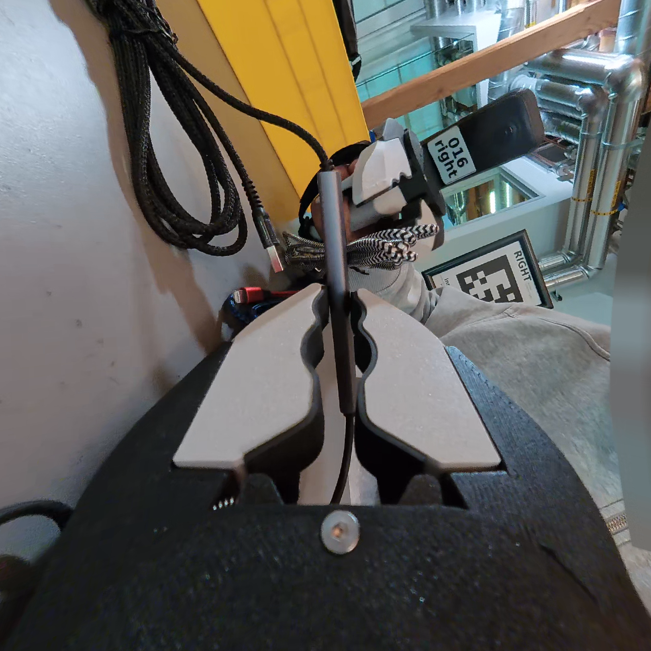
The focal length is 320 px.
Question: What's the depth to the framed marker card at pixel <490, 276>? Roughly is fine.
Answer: Approximately 91 centimetres

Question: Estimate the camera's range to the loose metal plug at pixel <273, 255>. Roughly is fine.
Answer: Approximately 15 centimetres

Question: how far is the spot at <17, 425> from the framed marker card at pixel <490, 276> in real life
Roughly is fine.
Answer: Approximately 102 centimetres

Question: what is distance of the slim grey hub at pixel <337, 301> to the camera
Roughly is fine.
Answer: Approximately 13 centimetres

